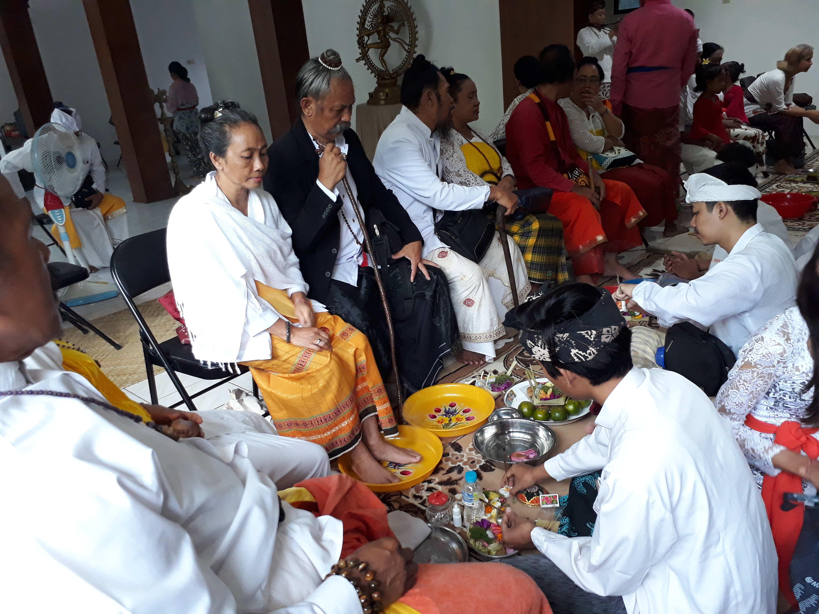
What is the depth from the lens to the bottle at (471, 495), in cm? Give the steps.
Opposite edges: (467, 471), (469, 526)
True size parallel to the image plane ≈ 16.0 cm
Size in pixels = √((469 − 467)² + (526 − 471)²) = 55 px
Focal length ≈ 640 px
Distance from the camera = focal length × true size / size in pixels = 640 × 16.0 / 55 = 186.2 cm
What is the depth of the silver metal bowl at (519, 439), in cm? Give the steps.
Opposite edges: (477, 450), (552, 431)
True size parallel to the image plane ≈ 25.9 cm
Size in pixels = √((552 − 477)² + (450 − 431)²) = 77 px
Distance from the camera = focal length × true size / size in pixels = 640 × 25.9 / 77 = 215.3 cm
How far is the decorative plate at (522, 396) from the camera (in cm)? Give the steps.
Opposite edges: (512, 386), (582, 417)
True size parallel to the image plane ≈ 29.0 cm
Size in pixels = √((582 − 512)² + (417 − 386)²) = 77 px
Distance from the camera = focal length × true size / size in pixels = 640 × 29.0 / 77 = 241.0 cm
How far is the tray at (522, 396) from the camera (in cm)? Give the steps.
Opposite edges: (513, 385), (582, 417)
True size parallel to the image plane ≈ 28.6 cm
Size in pixels = √((582 − 513)² + (417 − 385)²) = 76 px
Distance from the camera = focal length × true size / size in pixels = 640 × 28.6 / 76 = 240.8 cm
